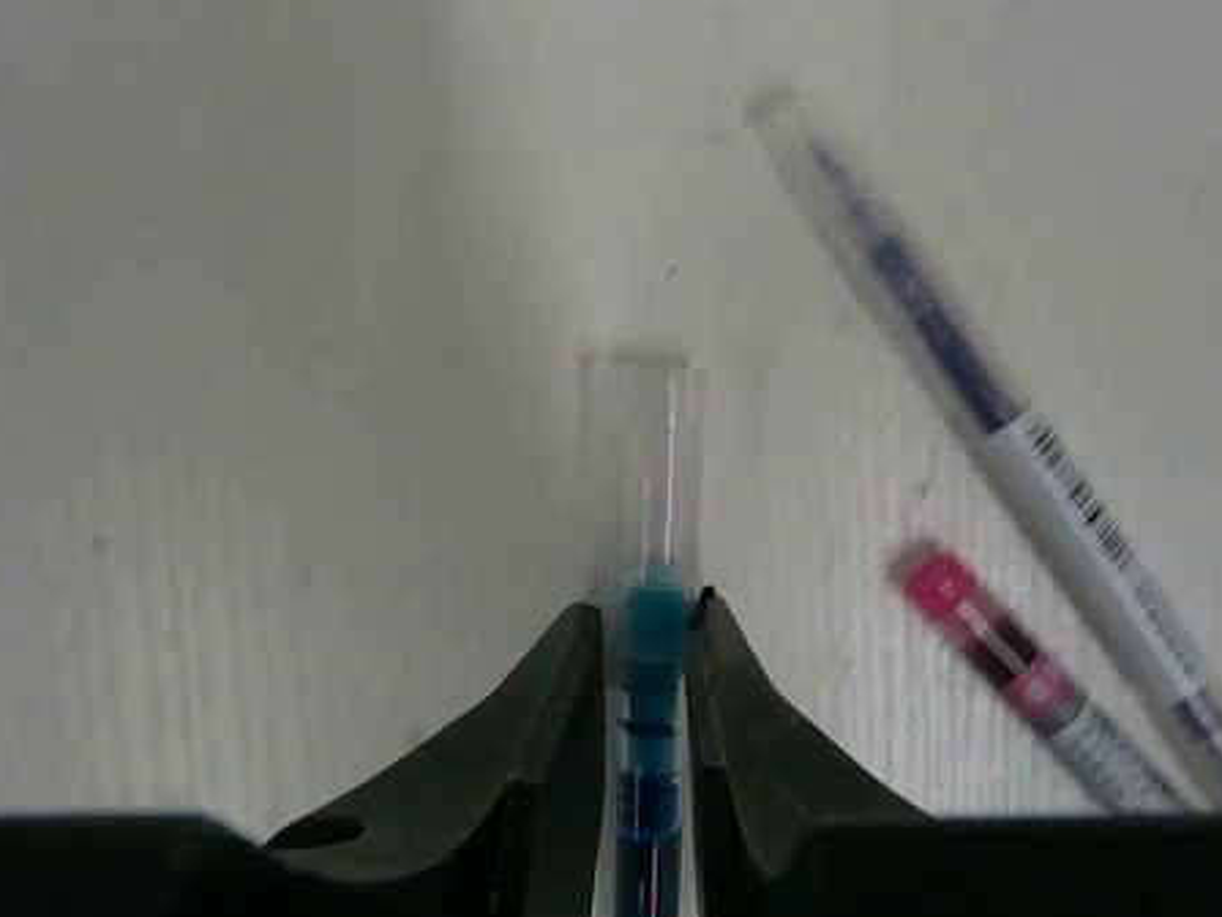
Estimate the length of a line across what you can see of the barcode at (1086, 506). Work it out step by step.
Actual size ≈ 2.6 cm
Endpoints: (1029, 421), (1126, 566)
Size in pixels = √((1126 − 1029)² + (566 − 421)²) = 174 px
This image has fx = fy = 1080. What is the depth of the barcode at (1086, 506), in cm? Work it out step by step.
Depth = focal length × actual size / size in pixels = 1080 × 2.6 / 174 = 16.1 cm
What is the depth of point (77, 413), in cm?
14.4
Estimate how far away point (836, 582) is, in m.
0.155
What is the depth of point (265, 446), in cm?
14.7
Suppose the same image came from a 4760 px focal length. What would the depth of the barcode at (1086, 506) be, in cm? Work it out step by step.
Depth = focal length × actual size / size in pixels = 4760 × 2.6 / 174 = 71.1 cm
